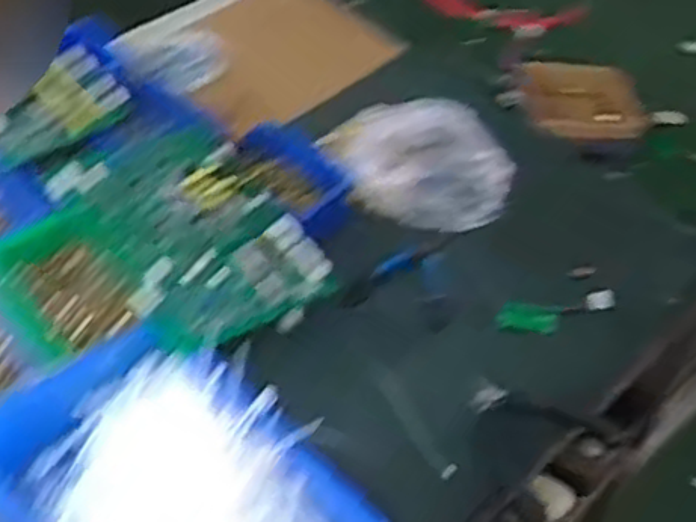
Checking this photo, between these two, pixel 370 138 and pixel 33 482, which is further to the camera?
pixel 370 138

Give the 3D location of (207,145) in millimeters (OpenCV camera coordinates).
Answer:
(-155, -128, 1105)

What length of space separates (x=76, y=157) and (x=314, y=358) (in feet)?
1.02

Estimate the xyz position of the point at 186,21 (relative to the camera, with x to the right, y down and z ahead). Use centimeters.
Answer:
(-20.8, -30.8, 128.4)

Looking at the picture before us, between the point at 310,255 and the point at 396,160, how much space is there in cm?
20.5

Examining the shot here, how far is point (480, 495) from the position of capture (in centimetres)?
91.2

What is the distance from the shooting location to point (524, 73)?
1311 mm

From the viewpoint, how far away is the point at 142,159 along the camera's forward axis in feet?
3.43

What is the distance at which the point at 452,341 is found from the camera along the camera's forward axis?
3.229 feet

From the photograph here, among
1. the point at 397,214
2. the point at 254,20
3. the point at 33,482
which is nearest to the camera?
the point at 33,482

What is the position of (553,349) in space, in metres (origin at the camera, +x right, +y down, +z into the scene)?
(0.210, 0.090, 1.005)

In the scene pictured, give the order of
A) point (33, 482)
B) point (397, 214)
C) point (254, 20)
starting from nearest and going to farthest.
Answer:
point (33, 482) → point (397, 214) → point (254, 20)

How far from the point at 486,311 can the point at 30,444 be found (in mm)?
450

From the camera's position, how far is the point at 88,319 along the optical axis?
94.1cm

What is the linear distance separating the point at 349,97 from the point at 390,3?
9.48 inches

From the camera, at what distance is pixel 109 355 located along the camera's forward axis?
2.934 ft

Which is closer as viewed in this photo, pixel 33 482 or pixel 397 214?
pixel 33 482

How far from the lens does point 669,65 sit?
1416 mm

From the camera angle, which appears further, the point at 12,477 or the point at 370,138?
the point at 370,138

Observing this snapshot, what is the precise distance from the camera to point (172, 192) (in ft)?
3.33

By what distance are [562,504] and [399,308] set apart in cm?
42.7

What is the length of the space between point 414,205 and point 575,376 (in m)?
0.24

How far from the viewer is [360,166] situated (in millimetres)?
1098
